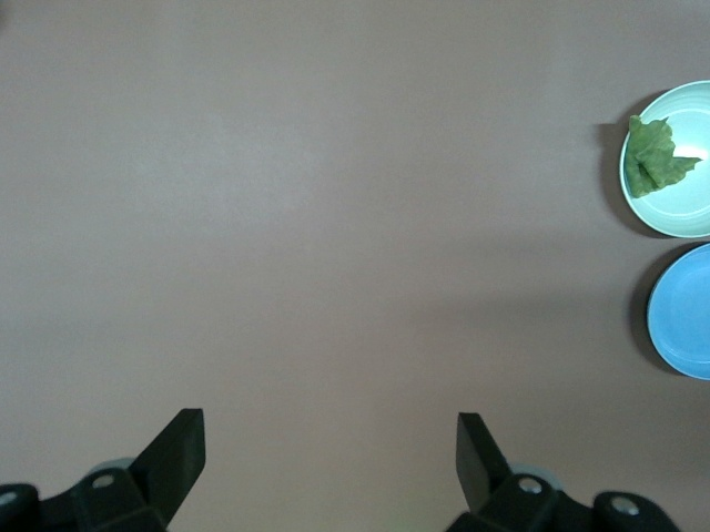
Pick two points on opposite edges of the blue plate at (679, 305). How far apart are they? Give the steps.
Real span ≈ 15.5 cm
Edges: (678, 259), (678, 370)
Span in pixels = 370 − 259 = 111 px
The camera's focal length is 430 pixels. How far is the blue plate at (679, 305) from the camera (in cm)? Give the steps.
Depth = focal length × real span ÷ span in pixels = 430 × 15.5 ÷ 111 = 60.0 cm
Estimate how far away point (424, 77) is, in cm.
57.1
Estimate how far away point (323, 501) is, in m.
0.67
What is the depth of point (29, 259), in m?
0.62
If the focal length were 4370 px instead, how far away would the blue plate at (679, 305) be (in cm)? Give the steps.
Depth = focal length × real span ÷ span in pixels = 4370 × 15.5 ÷ 111 = 610.2 cm
